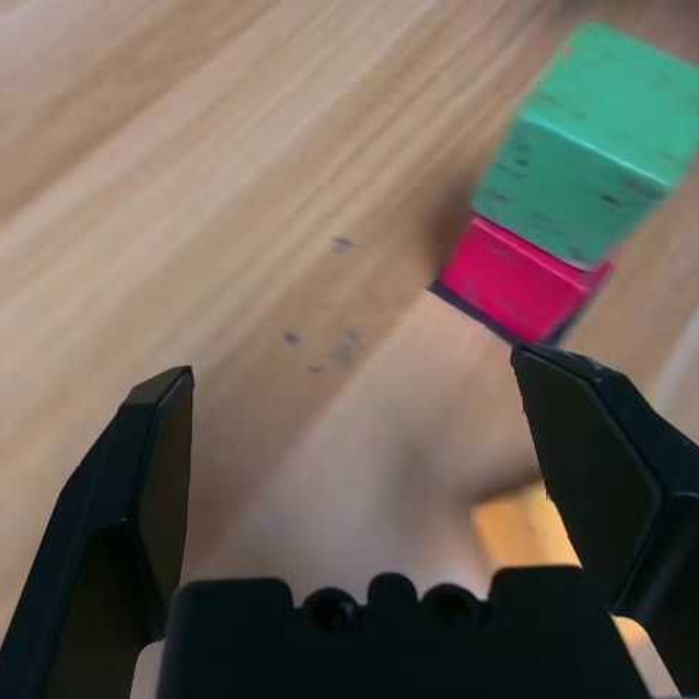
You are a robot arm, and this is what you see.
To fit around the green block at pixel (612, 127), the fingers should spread 3.9 centimeters.
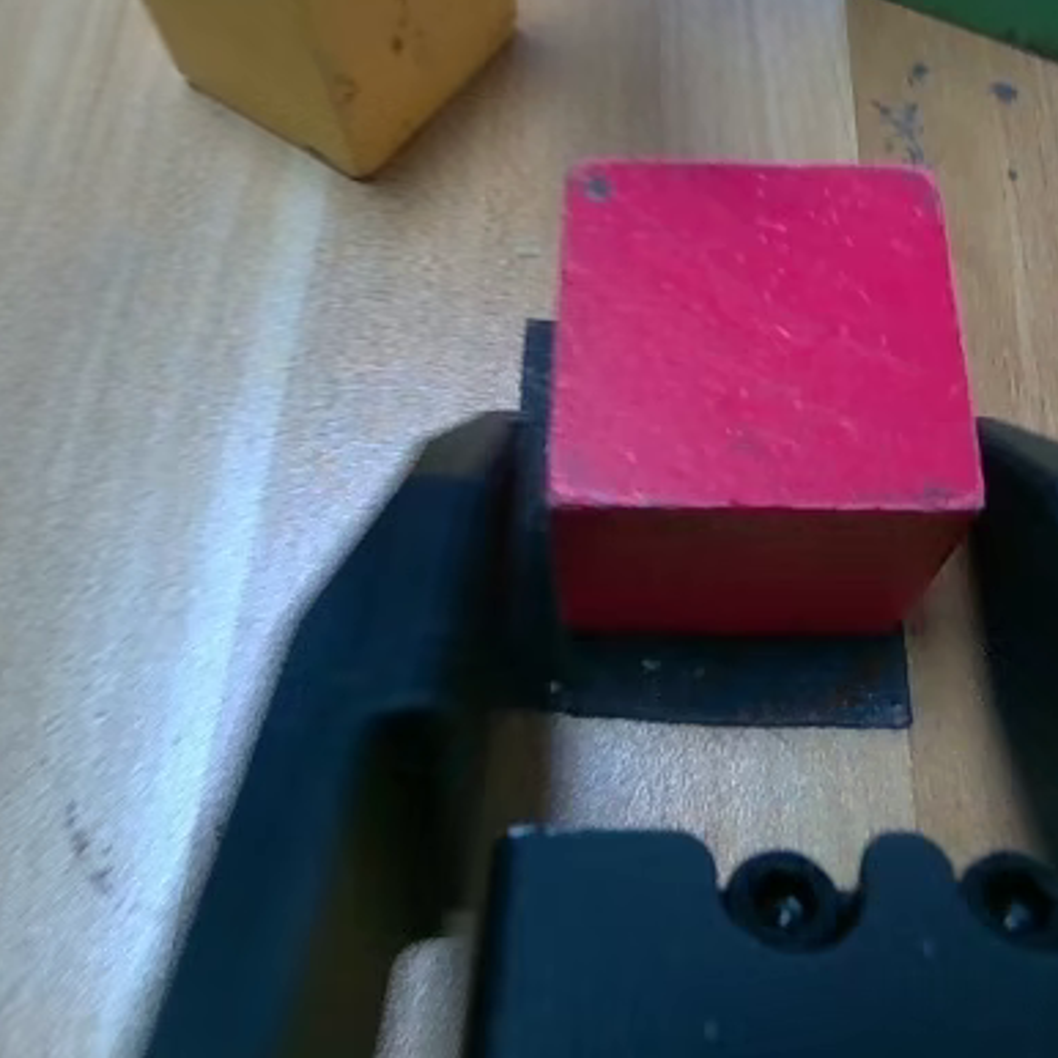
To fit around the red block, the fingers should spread 4.0 centimeters.
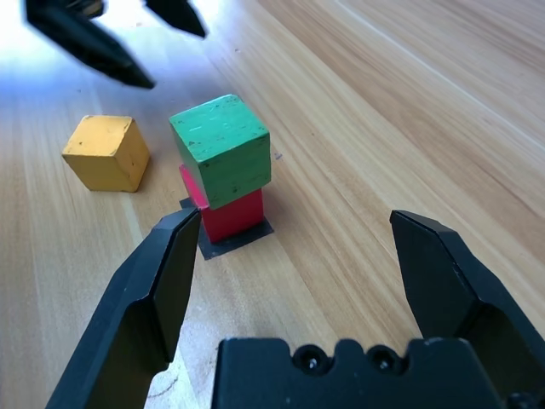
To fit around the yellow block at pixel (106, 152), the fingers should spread 5.9 centimeters.
